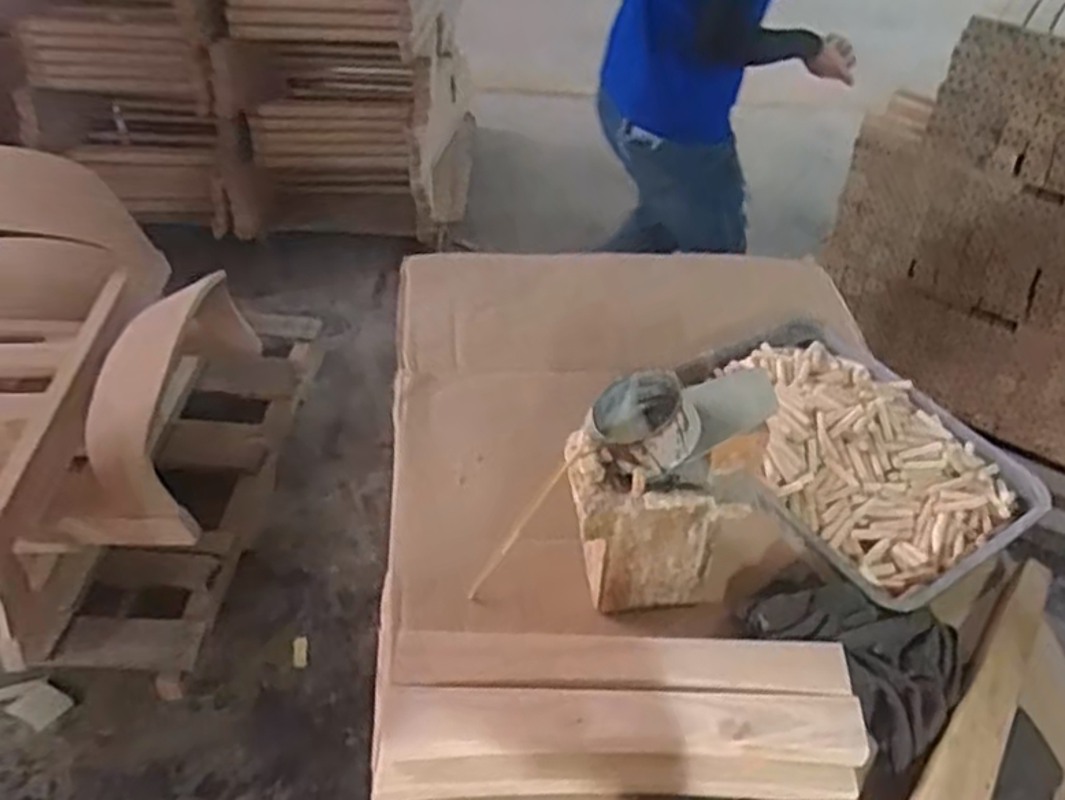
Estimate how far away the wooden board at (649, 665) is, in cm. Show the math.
Edge pixels: (391, 657), (846, 668)
Real span ≈ 37.4 cm
Span in the image = √((846 − 391)² + (668 − 657)²) = 455 px
Focal length ≈ 890 px
Depth = focal length × real span ÷ span in the image = 890 × 37.4 ÷ 455 = 73.2 cm
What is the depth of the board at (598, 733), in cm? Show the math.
Edge pixels: (389, 724), (865, 730)
Real span ≈ 37.3 cm
Span in the image = √((865 − 389)² + (730 − 724)²) = 476 px
Depth = focal length × real span ÷ span in the image = 890 × 37.3 ÷ 476 = 69.7 cm
